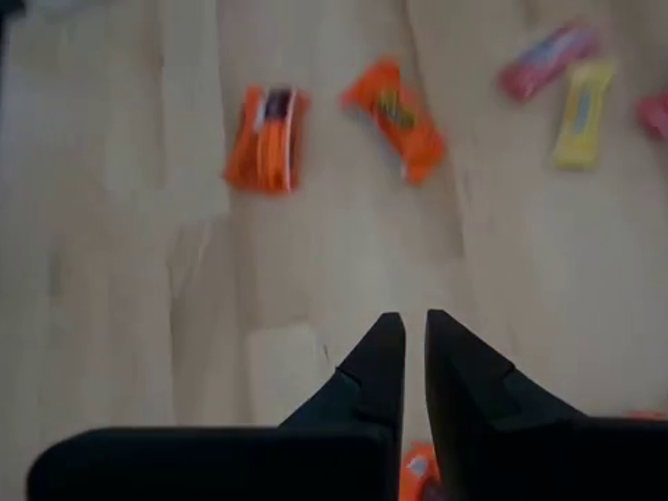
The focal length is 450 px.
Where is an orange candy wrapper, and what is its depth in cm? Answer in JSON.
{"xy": [377, 95], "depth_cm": 27.7}
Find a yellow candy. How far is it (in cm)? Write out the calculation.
Position in the image: (592, 74)
Endpoints: (572, 169), (594, 61)
Apparent size = √((594 − 572)² + (169 − 61)²) = 110 px
True size ≈ 6.4 cm
Distance from the camera = focal length × true size ÷ apparent size = 450 × 6.4 ÷ 110 = 26.2 cm
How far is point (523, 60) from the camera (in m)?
0.269
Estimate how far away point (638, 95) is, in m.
0.256
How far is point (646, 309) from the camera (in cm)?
22.7
